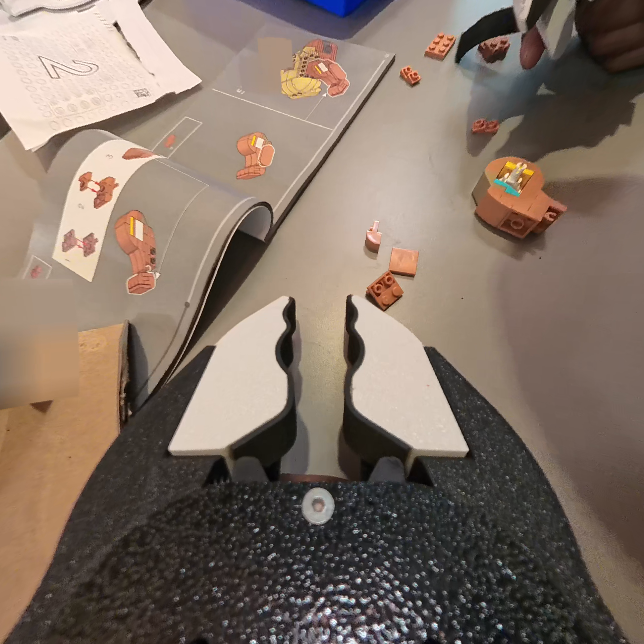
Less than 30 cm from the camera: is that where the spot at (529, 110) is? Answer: Yep.
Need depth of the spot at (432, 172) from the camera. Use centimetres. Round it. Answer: Roughly 18 cm.
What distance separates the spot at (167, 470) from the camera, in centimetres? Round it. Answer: Roughly 6 cm.
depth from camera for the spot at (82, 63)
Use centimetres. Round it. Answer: Roughly 24 cm.
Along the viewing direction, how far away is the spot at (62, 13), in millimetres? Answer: Roughly 279 mm.
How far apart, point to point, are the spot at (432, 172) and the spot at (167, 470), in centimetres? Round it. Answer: Roughly 21 cm.
